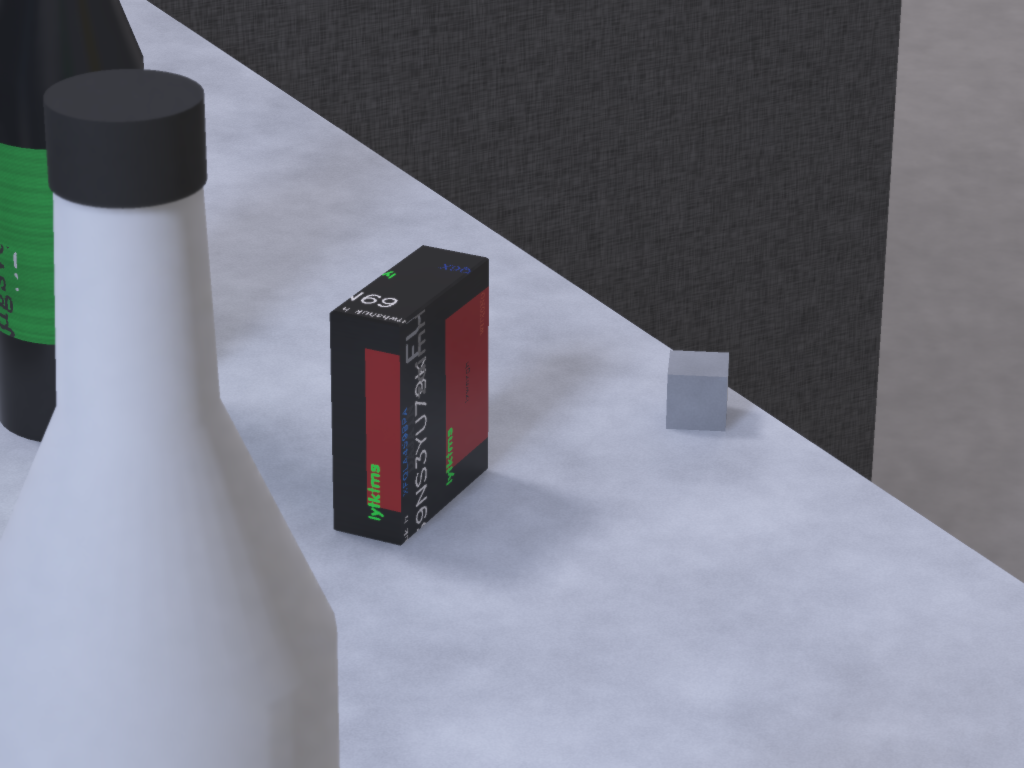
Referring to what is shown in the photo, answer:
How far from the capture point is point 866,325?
7.659ft

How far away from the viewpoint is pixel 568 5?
82.32 inches

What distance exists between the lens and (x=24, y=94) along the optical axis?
1.075 meters

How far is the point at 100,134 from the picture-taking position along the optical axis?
22.20 inches

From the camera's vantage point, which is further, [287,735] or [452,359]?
[452,359]

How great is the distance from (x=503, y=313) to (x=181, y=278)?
2.185 ft

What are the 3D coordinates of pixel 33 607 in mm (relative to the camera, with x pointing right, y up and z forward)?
(-93, -43, 596)

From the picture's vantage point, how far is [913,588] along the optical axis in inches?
40.72

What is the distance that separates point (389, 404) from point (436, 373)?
27 mm

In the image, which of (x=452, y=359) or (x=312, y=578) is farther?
(x=452, y=359)

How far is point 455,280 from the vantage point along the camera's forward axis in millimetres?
1059

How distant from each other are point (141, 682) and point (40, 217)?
526 millimetres

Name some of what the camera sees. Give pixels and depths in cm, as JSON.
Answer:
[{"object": "cube", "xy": [697, 390], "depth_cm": 113.9}]

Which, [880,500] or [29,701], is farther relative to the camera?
[880,500]

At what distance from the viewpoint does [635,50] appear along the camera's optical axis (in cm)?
213.3

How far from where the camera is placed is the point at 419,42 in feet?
6.700

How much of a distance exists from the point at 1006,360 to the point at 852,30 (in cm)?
124.2

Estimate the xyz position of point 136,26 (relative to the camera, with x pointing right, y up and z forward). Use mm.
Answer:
(-193, 183, 1578)
